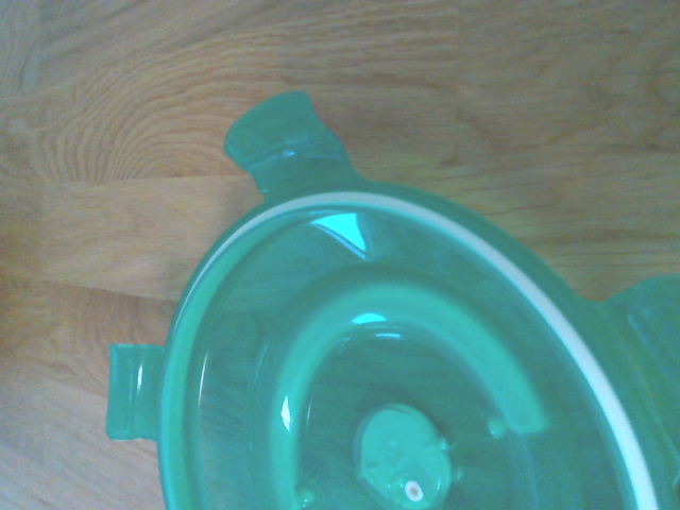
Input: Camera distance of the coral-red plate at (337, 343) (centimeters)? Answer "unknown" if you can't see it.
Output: unknown
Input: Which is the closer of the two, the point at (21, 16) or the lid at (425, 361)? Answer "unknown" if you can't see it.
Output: the lid at (425, 361)
